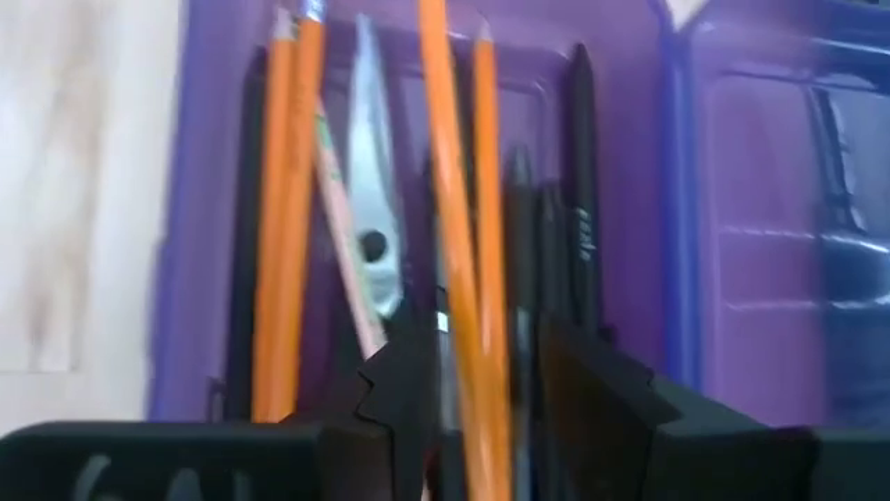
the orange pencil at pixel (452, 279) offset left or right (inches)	0.4 to the left
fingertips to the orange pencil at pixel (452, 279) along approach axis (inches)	0.7
